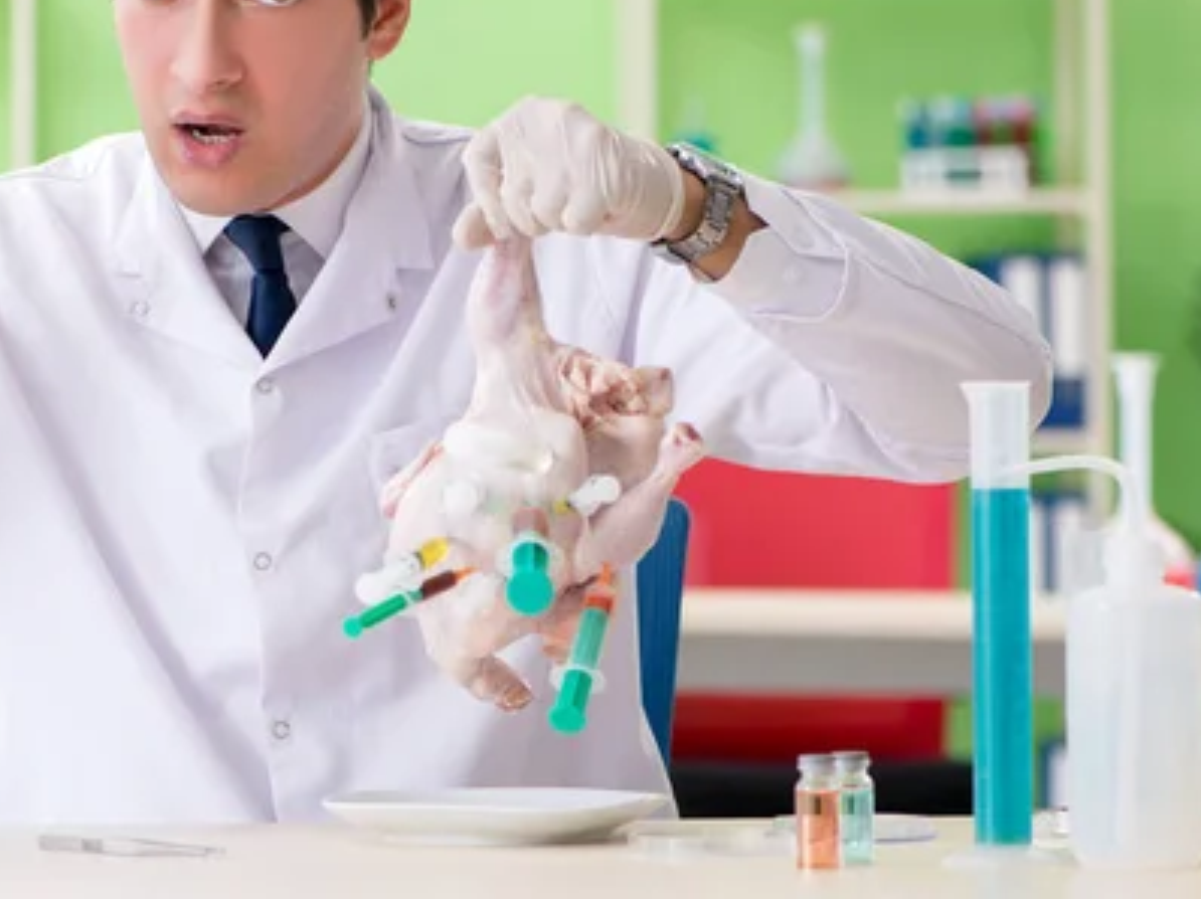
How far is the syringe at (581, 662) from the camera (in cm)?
204.4
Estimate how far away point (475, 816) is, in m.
2.082
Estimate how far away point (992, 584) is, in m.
2.027
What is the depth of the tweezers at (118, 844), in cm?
206.3
